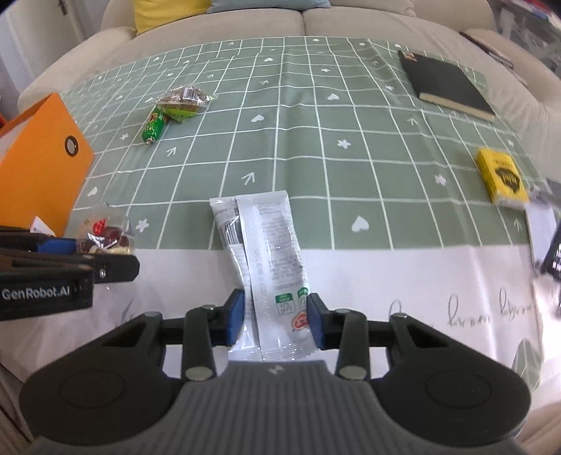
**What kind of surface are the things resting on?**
They are on a flat surface covered with a green and white patterned cloth.

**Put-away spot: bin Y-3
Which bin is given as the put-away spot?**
The put-away spot is bin Y-3.

**How far away does the spot at x=401, y=72 sit from the point where this was shot?**
0.347 meters.

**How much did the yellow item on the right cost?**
I can't tell its price from the photo.

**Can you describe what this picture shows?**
A black gripper is at a pale, shiny packet on a patterned cloth, with small wrapped items, an orange box, a yellow item and a dark flat object around it, and a beige sofa behind.

**Given the spot at x=318, y=128 and the beige sofa seen at x=305, y=25, return the one closer to the camera.**
The spot at x=318, y=128.

**I'd like the distance from the camera to the spot at x=93, y=190.**
0.251 meters.

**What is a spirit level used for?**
It is used to check whether a surface is perfectly horizontal or vertical.

